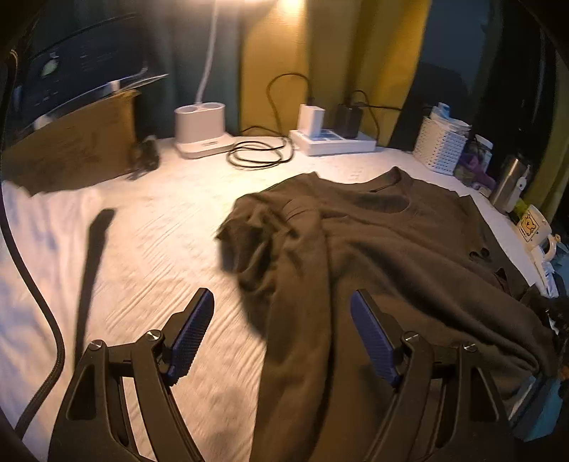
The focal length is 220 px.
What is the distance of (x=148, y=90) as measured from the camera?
0.275m

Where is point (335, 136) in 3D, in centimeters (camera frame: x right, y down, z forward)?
(10.6, -19.8, 39.7)

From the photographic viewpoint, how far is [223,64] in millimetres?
280

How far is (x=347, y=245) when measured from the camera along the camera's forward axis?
0.195 meters

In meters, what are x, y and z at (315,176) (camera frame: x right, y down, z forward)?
(0.045, -0.080, 0.289)

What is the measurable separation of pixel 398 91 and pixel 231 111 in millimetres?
348

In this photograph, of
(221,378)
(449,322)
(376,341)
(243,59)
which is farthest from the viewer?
(243,59)

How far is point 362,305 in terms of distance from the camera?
97 mm

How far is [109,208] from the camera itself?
21.5 centimetres

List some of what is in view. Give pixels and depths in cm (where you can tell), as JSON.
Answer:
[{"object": "white textured table cover", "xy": [170, 255], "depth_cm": 18.8}, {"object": "white basket", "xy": [443, 149], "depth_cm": 37.5}, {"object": "power strip", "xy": [332, 142], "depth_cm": 37.3}, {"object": "coiled cable", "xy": [259, 156]}, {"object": "brown T-shirt", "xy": [409, 255], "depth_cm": 18.5}]

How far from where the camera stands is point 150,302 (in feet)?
0.498

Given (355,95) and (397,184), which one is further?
(355,95)

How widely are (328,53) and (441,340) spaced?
46.1 centimetres

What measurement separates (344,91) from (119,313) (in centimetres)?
50.5

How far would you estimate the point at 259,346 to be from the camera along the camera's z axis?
14.4 cm

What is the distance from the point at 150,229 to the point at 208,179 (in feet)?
0.362

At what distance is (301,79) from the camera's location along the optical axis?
1.040ft

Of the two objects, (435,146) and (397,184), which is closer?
(397,184)
